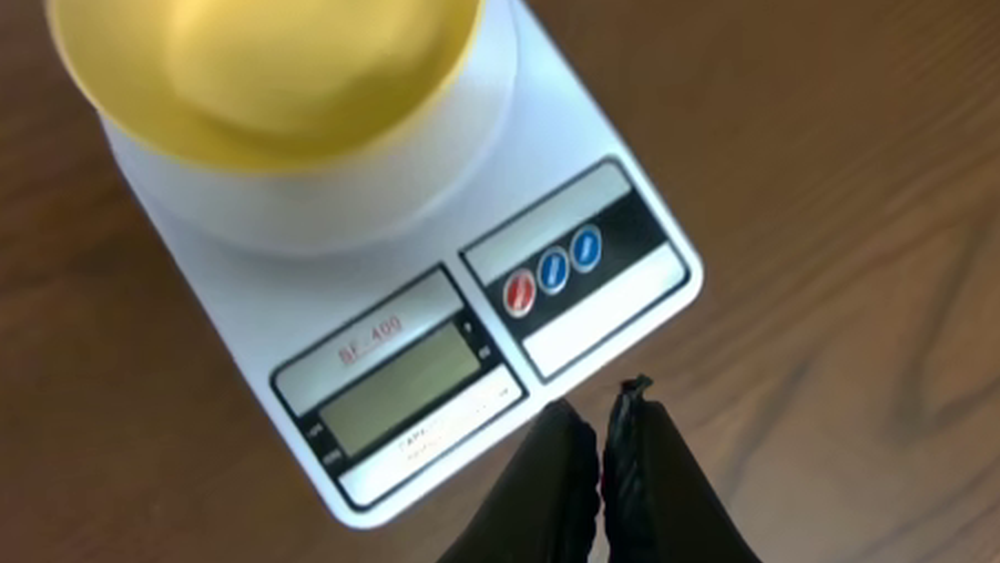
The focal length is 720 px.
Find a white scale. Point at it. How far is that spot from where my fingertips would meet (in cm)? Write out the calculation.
Where the fingertips would meet: pixel (599, 446), depth ≈ 9.5 cm
White scale: pixel (406, 338), depth ≈ 24.4 cm
Forward = object depth − fingertip depth = 24.4 − 9.5 = 14.9 cm
Right of the fingertips ≈ -6.7 cm
Down from the fingertips ≈ 1.6 cm
Straight-line distance = √(forward² + right² + down²) = √(14.9² + (-6.7)² + 1.6²) = 16.4 cm
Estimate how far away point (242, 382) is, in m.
0.252
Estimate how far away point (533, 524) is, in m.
0.063
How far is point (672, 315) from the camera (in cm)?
27.9
